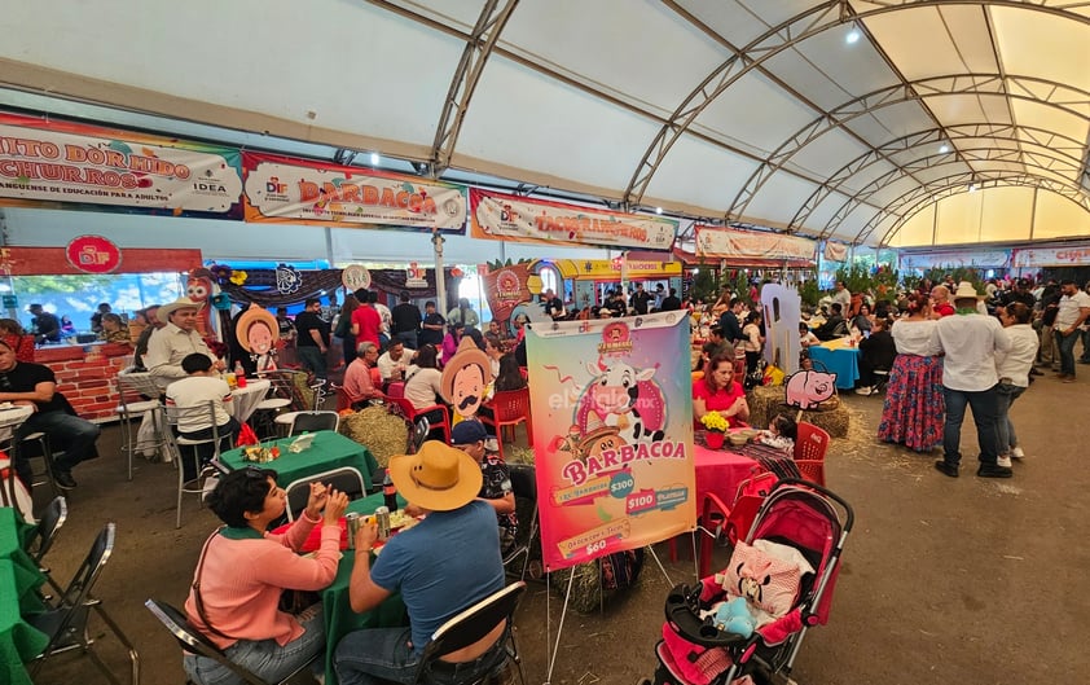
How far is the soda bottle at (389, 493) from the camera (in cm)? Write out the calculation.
Edges: (386, 469), (391, 512)
True span ≈ 25.4 cm
Span in the image = √((391 − 386)² + (512 − 469)²) = 43 px
Focal length ≈ 450 px
Depth = focal length × true span / span in the image = 450 × 25.4 / 43 = 265.8 cm
